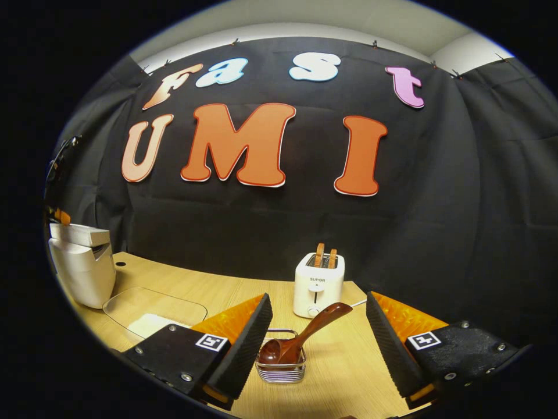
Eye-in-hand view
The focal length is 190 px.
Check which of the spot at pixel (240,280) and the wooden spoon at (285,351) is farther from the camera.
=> For the spot at pixel (240,280) versus the wooden spoon at (285,351), the deeper object is the spot at pixel (240,280).
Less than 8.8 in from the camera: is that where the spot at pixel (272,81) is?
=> no
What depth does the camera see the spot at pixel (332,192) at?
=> Measured from the camera, the spot at pixel (332,192) is 22.6 in away.
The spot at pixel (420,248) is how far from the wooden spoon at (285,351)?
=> The distance from the wooden spoon at (285,351) to the spot at pixel (420,248) is 24.2 in.
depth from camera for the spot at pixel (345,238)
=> The camera is separated from the spot at pixel (345,238) by 23.7 in.
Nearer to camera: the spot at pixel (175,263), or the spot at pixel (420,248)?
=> In this photo, of the spot at pixel (175,263) and the spot at pixel (420,248), the one closer to the camera is the spot at pixel (420,248).
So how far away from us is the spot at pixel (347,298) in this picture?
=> As far as I can tell, the spot at pixel (347,298) is 19.5 in from the camera.
